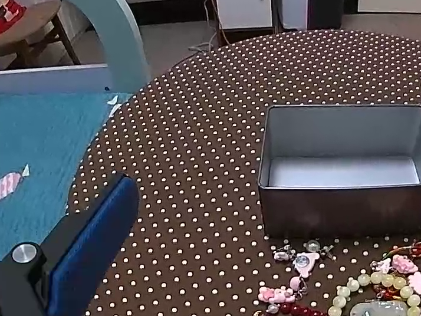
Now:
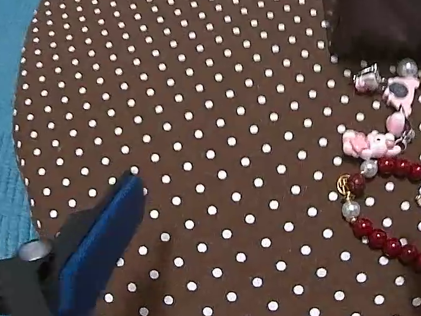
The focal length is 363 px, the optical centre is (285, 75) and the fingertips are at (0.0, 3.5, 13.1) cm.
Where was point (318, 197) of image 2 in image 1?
out of view
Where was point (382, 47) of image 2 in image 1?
[299, 230]
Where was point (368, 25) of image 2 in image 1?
[288, 218]
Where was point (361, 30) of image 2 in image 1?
[284, 220]
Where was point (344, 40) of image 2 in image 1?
[272, 226]
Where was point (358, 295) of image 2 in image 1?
out of view
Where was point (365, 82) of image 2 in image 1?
[279, 256]
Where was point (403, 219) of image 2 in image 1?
out of view
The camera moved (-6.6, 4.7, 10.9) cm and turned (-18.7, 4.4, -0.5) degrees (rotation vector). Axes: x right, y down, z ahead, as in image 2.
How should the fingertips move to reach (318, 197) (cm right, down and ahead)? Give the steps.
In image 1: out of view, so can't triangulate
Estimated depth ~ 15.0 cm
Right of the camera ~ 1.4 cm
Down from the camera ~ 5.3 cm
Offset = (right, down, depth) - fingertips = (1.4, 5.3, 15.0) - (0.0, 3.5, 13.1) = (1.4, 1.8, 1.9) cm
Is that point where the fingertips would close? no
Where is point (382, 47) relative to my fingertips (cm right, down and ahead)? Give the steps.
In image 1: (299, 230)
Lens distortion: large, but it mostly cancels out here
Without the rotation = (299, 230) rotated by (18.7, -4.4, 0.5) degrees = (270, 103)
Shift in x = 270 - 382 = -112 px
Pixels from centre = 270 - 285 = -15 px
Depth = (focal length * move right - pixels from centre * move ahead) / shift = (363 * (-6.6) - (-15) * 10.9) / (-112) = (-2395.8 - (-163.5)) / (-112) = -2232.3 / (-112) = 19.9 cm
Right of the camera ~ 5.5 cm
Down from the camera ~ -1.6 cm
Offset = (right, down, depth) - fingertips = (5.5, -1.6, 19.9) - (0.0, 3.5, 13.1) = (5.5, -5.1, 6.8) cm
Is that point where the fingertips would close? no
